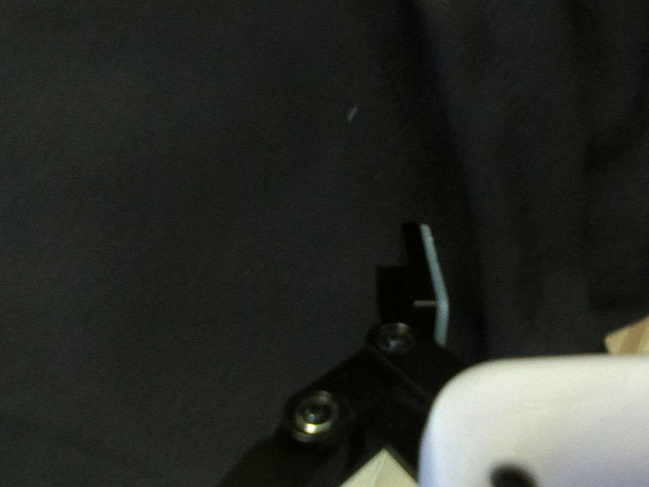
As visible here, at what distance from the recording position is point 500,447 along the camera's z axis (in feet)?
0.242

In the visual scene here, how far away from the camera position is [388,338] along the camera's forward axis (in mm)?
115

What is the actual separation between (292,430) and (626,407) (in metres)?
0.058

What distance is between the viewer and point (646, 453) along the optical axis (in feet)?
0.220

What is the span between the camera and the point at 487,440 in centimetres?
7.5

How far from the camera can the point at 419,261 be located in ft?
0.467

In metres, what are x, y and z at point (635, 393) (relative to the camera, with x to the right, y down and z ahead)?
(0.049, 0.023, 0.079)

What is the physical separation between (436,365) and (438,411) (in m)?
0.019

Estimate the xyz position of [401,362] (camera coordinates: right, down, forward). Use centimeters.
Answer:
(1.6, 2.4, 10.6)

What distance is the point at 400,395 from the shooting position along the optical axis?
0.110 m

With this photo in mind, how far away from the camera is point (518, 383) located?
85 mm

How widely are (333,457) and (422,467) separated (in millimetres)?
25

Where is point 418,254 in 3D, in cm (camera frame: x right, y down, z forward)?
(2.7, 0.3, 14.7)

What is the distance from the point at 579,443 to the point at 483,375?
2.0 centimetres

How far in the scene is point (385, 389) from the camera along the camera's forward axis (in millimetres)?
108

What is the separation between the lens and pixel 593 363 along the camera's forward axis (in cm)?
8.8

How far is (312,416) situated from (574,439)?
48 mm
